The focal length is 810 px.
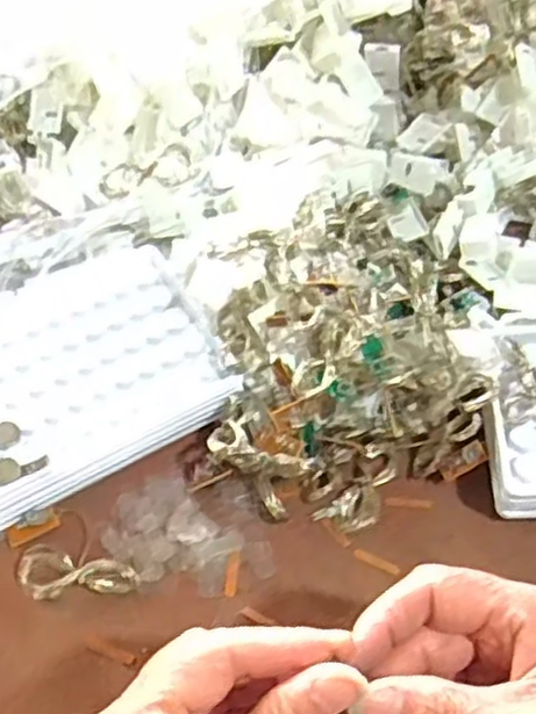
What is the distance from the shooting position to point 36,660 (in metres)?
0.327

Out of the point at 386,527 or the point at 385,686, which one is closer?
the point at 385,686

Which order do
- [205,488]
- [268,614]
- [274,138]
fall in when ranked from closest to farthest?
[268,614] < [205,488] < [274,138]

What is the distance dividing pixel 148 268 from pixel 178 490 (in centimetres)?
11.6

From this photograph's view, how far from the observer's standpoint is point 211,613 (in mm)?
338

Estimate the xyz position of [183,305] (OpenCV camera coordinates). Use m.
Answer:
(-0.041, -0.024, 0.404)

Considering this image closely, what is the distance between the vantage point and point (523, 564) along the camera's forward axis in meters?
0.353

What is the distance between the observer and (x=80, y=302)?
40.3cm

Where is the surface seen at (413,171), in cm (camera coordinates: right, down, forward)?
(8.1, -10.2, 45.4)

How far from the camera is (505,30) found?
49.3 cm

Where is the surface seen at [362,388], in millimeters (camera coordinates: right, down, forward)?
(44, 15, 379)

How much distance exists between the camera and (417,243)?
444 millimetres

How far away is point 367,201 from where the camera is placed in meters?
0.434

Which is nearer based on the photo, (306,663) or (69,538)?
(306,663)

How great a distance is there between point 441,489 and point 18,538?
0.629ft

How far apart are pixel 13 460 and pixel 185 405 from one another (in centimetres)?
7.8

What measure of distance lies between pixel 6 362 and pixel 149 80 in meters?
0.182

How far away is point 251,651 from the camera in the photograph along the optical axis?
229mm

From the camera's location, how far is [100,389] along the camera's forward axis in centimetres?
37.7

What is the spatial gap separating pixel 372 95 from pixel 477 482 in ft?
0.729

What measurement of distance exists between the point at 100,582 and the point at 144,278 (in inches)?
6.03

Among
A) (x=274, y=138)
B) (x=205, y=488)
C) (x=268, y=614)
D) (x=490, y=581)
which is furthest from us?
(x=274, y=138)
